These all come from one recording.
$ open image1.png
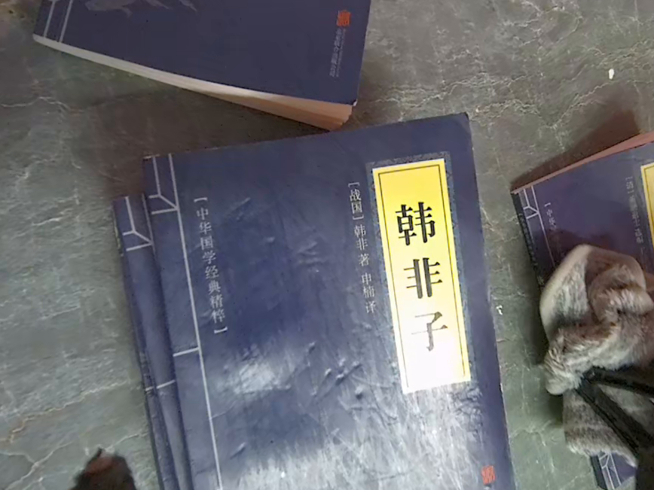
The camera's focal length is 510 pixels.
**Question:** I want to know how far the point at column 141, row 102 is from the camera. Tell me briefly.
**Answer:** Roughly 23.0 cm.

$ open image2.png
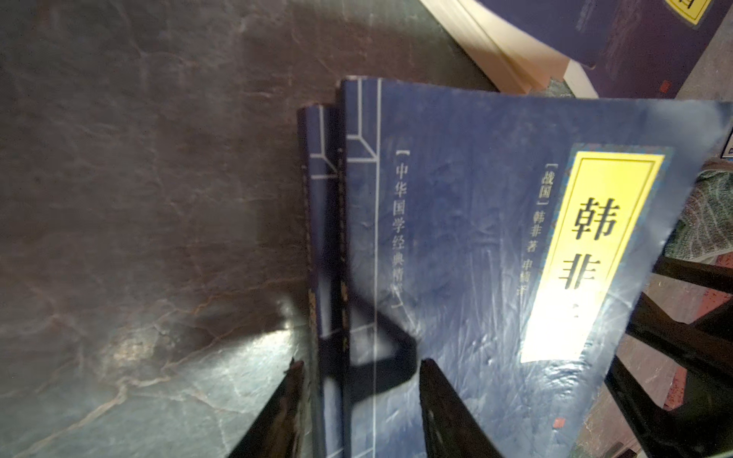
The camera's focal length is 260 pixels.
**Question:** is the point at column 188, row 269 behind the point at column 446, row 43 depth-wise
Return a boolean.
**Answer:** false

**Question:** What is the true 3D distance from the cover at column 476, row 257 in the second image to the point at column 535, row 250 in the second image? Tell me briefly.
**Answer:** ~2.9 cm

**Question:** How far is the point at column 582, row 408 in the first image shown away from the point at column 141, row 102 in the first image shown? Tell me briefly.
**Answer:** Looks like 27.7 cm.

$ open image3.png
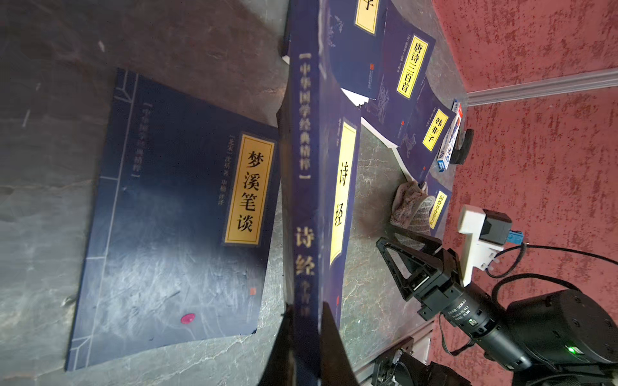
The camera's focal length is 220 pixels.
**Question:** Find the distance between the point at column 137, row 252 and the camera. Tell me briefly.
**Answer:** It's 16.3 cm away.

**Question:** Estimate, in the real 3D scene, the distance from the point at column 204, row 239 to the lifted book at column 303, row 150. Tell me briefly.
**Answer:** I get 16.0 cm.

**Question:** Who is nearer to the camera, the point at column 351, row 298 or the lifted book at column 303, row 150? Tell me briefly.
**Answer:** Going with the lifted book at column 303, row 150.

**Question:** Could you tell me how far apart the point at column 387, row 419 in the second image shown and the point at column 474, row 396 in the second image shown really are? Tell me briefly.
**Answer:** Around 4.6 cm.

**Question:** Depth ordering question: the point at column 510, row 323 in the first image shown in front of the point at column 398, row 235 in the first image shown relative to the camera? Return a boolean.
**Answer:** false

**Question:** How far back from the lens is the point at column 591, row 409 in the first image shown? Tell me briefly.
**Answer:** It's about 28.4 cm away.

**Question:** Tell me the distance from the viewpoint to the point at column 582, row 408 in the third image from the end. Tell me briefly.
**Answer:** I'd estimate 28.7 cm.

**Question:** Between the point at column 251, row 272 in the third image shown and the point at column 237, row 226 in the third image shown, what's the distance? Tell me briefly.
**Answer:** roughly 4.5 cm

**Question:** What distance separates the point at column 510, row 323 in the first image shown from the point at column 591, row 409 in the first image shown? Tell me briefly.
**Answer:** It comes to 6.3 cm.

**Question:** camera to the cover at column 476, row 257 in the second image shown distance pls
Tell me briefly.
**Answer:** Estimated at 10.0 cm.

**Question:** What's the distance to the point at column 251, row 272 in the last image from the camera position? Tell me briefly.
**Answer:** Its depth is about 20.9 cm.

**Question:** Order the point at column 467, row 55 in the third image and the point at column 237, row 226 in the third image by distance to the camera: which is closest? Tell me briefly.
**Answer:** The point at column 237, row 226 in the third image, by the look of it.

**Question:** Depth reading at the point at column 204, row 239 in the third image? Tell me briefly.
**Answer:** 18.6 cm, roughly.

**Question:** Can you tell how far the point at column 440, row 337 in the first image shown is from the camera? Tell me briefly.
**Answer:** Roughly 20.5 cm.

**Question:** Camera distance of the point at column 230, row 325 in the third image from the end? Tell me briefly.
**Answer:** It's roughly 19.4 cm from the lens.

